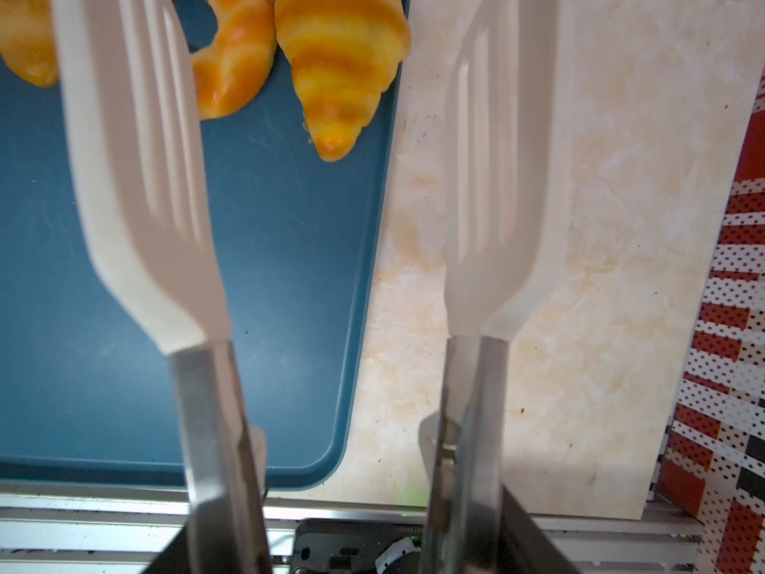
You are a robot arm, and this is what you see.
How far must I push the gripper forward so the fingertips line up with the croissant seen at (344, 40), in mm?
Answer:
approx. 153 mm
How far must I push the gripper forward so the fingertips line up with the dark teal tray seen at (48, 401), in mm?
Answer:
approx. 100 mm
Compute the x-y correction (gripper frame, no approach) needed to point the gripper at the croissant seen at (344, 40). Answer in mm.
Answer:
left by 2 mm and up by 118 mm
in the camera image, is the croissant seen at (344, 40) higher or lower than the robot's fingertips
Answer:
higher
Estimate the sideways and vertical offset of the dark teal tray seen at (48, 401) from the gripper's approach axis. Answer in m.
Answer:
left by 0.204 m and down by 0.079 m
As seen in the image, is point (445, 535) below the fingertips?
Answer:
yes
